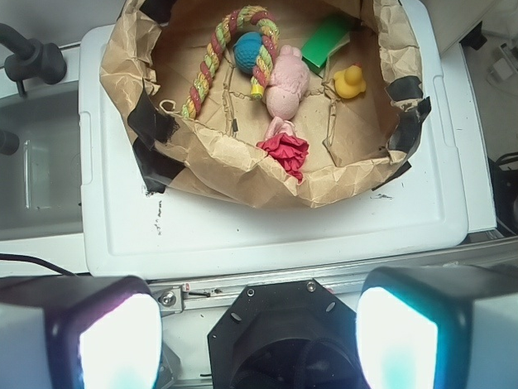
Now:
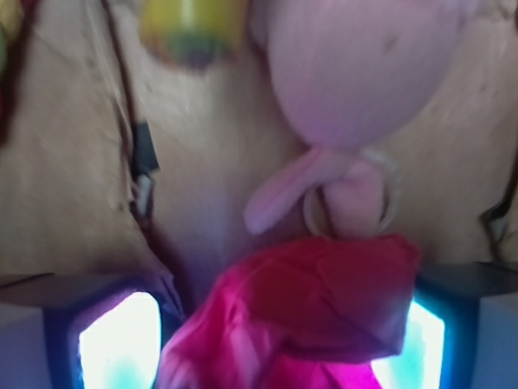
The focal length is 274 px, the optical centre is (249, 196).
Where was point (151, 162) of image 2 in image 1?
[236, 127]
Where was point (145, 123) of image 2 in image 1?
[235, 118]
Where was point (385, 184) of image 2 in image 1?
[292, 128]
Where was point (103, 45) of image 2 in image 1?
[227, 101]
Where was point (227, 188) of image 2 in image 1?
[255, 134]
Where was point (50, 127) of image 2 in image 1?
[210, 119]
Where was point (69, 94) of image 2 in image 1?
[217, 111]
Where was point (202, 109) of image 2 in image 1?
[250, 115]
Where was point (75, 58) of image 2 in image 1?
[220, 103]
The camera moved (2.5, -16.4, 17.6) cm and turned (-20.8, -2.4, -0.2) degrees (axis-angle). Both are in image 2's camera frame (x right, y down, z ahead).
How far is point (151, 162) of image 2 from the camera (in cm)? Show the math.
Match in image 1: (236, 127)
Lens distortion: small
With the camera's turn undone = (236, 127) rotated by (20.8, 2.4, 0.2) degrees = (247, 5)
Disparity in y = 5 - 162 = -157 px
Pixels from centre = 5 - 196 = -191 px
Depth = (focal length * move down - pixels from centre * move ahead) / disparity = (274 * (-16.4) - (-191) * 17.6) / (-157) = (-4493.6 - (-3361.6)) / (-157) = -1132 / (-157) = 7.2 cm
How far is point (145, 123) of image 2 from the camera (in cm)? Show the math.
Match in image 1: (235, 118)
Lens distortion: small
With the camera's turn undone = (235, 118) rotated by (20.8, 2.4, 0.2) degrees = (246, -8)
Disparity in y = -8 - 123 = -131 px
Pixels from centre = -8 - 196 = -204 px
Depth = (focal length * move down - pixels from centre * move ahead) / disparity = (274 * (-16.4) - (-204) * 17.6) / (-131) = (-4493.6 - (-3590.4)) / (-131) = -903.2 / (-131) = 6.9 cm
